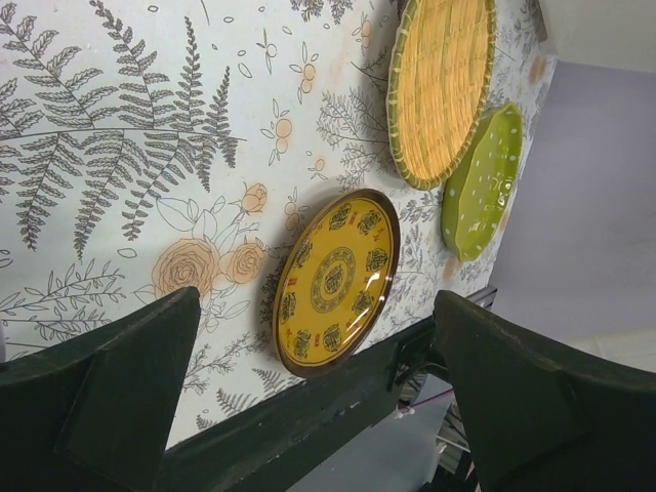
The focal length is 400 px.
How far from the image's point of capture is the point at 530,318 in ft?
2.455

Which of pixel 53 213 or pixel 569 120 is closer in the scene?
pixel 53 213

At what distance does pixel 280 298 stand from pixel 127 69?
14.7 cm

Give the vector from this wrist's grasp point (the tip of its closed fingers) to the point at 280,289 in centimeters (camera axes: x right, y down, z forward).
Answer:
(-2.3, 0.6, 9.9)

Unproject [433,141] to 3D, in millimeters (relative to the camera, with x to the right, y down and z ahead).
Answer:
(101, -96, 357)

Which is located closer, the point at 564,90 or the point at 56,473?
the point at 56,473

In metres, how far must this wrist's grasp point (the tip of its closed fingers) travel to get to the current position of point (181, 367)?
0.052

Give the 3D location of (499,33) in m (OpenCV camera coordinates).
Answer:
(0.192, -0.232, 0.425)

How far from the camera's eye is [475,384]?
0.111 meters

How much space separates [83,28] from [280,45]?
98 millimetres

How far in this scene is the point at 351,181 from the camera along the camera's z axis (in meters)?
0.301

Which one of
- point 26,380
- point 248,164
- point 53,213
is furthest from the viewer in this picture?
point 248,164

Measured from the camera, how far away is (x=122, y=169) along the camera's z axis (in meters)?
0.169

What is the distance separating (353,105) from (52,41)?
0.592ft

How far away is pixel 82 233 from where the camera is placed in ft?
0.540

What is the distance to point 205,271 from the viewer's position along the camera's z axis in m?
0.221

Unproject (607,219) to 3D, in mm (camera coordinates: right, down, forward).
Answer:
(470, -49, 650)

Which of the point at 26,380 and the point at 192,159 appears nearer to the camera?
the point at 26,380

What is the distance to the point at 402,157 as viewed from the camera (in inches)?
11.69

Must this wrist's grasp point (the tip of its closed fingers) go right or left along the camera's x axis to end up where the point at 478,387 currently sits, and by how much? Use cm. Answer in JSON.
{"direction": "right", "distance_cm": 4.4}

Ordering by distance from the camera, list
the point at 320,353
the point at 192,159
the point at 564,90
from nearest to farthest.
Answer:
the point at 192,159
the point at 320,353
the point at 564,90

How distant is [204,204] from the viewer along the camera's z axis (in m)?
0.207

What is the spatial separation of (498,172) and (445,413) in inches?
19.72

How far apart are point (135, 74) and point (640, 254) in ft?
2.464

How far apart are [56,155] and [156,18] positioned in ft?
0.221

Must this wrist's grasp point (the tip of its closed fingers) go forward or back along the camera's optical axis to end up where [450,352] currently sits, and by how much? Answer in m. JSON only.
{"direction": "back", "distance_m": 0.018}

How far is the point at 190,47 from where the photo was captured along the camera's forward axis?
6.90 inches
